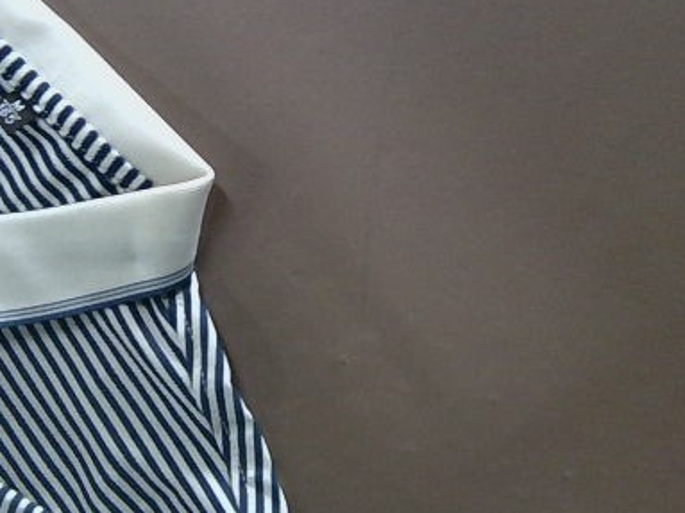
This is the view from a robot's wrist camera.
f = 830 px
The image puts the collar near (6,252) at a depth of 31 centimetres.
The image puts the spot at pixel (270,319) at a depth of 31 centimetres.
The spot at pixel (632,270) lies at roughly 30 centimetres from the camera.
The distance between the camera and the spot at pixel (508,143) comes out to 30 centimetres.
